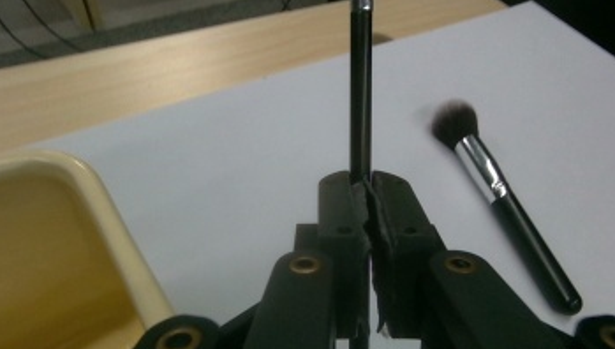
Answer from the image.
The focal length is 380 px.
The camera depth at pixel x=420, y=103 is 0.314 meters.
Measured from the camera, the closer of pixel x=104, y=305 and pixel x=229, y=71 is pixel x=104, y=305.
Comparing how far pixel x=118, y=166 and pixel x=596, y=108 are from the camera, the nearer is pixel x=118, y=166.
Between pixel x=29, y=332 and pixel x=311, y=187, the one that lies farther from the camera is pixel x=311, y=187.
The distance separating pixel x=104, y=305 and pixel x=29, y=332 is roughly 0.026 meters.
A straight line from pixel x=229, y=71 to pixel x=118, y=166 would be 0.137 meters long.
The distance from pixel x=311, y=187 to pixel x=420, y=103 is 0.134 meters.
